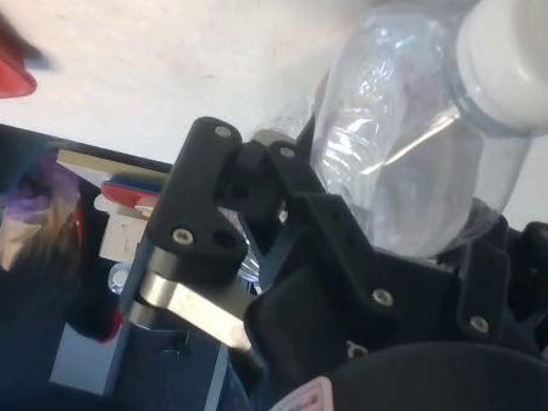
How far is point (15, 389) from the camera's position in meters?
4.765

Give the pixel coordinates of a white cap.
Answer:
(544,33)

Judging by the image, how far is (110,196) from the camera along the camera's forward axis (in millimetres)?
1342

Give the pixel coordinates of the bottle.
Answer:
(430, 171)

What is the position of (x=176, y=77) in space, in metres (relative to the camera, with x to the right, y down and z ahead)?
(-0.047, -0.061, 0.361)

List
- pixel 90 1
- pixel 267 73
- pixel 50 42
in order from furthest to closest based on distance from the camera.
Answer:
1. pixel 50 42
2. pixel 267 73
3. pixel 90 1

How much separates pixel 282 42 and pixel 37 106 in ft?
1.005

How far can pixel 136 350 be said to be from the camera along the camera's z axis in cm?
487.2

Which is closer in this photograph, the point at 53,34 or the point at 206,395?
the point at 53,34

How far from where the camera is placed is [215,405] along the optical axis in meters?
4.913

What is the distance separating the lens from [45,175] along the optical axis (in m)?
2.671

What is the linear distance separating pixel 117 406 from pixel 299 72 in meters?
4.835

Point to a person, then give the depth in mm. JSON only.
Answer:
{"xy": [20, 244], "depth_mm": 2653}

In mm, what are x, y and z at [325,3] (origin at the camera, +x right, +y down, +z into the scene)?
(16, -63, 235)

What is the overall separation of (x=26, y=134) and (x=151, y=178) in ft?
3.222

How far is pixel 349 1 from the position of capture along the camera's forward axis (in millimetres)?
230

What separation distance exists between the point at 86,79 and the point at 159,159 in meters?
0.215

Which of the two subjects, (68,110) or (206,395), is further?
(206,395)

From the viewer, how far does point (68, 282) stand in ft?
8.981

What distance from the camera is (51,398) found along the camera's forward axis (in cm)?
477.8
